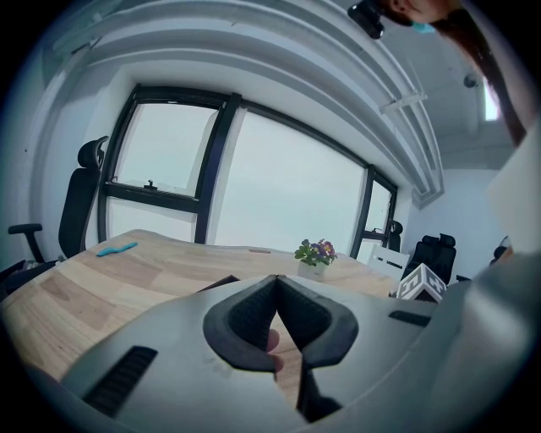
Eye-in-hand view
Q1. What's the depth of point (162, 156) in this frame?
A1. About 71.4 centimeters

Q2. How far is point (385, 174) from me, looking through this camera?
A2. About 137.5 centimeters

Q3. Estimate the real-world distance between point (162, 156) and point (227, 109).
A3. About 58.7 centimeters

